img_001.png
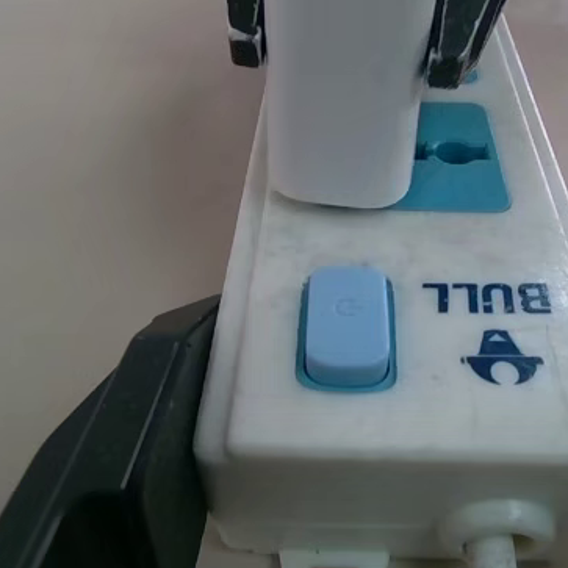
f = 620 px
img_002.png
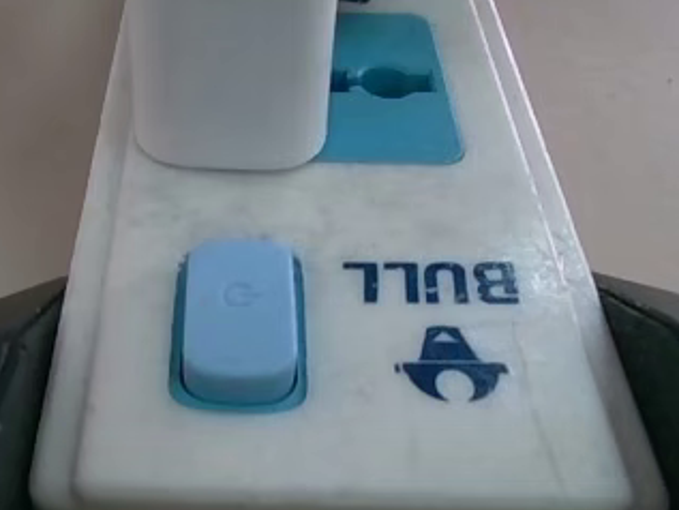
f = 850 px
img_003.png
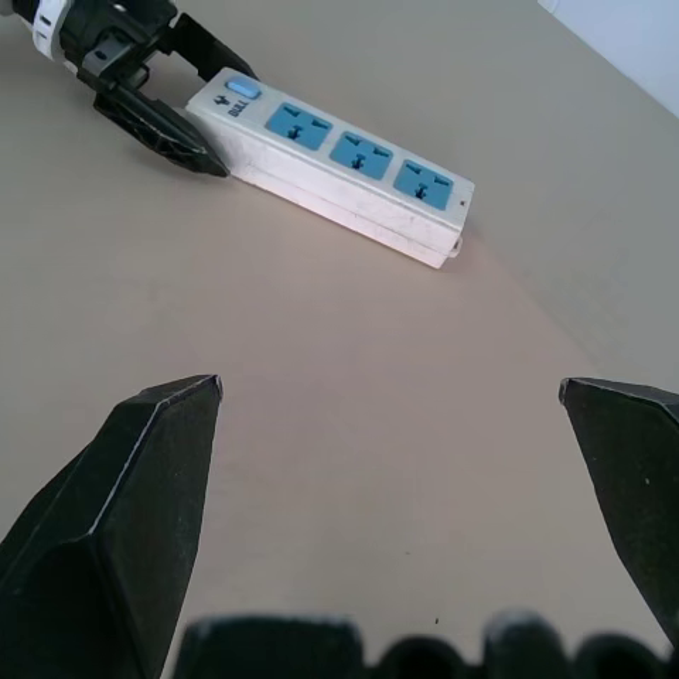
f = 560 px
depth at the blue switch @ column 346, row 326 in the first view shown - 8.4 centimeters
